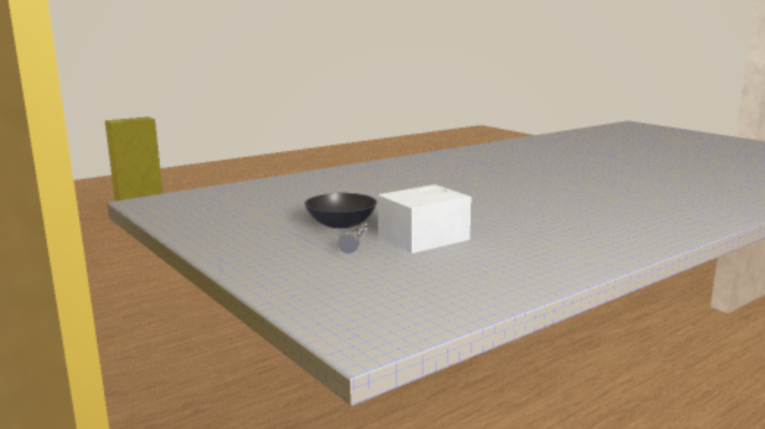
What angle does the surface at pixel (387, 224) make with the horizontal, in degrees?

90

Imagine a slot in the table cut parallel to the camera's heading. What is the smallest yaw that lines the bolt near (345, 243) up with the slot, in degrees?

15

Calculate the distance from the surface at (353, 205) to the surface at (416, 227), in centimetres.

19.4

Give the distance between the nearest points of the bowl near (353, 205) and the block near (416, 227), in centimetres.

3.2

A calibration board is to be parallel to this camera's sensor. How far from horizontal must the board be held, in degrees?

73

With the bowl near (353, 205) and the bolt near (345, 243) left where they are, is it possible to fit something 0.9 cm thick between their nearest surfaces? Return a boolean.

true

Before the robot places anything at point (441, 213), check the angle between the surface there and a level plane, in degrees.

90

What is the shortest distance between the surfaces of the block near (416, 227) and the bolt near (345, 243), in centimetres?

1.6

